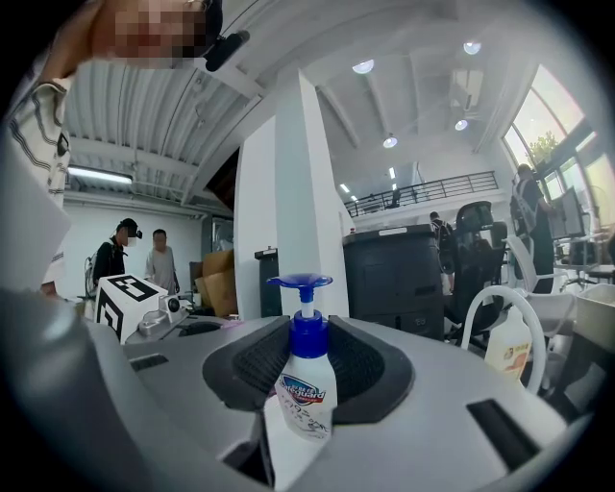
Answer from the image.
farther target (pixel column 336, row 145, pixel column 197, row 234) ... pixel column 336, row 145
further back: pixel column 370, row 263 or pixel column 227, row 214 ... pixel column 227, row 214
more remote of pixel column 258, row 233 and pixel column 267, row 143 ... pixel column 267, row 143
pixel column 252, row 168 range from camera (m) ... 1.45
pixel column 370, row 263 ↔ pixel column 267, row 143 distance (m) ... 1.94
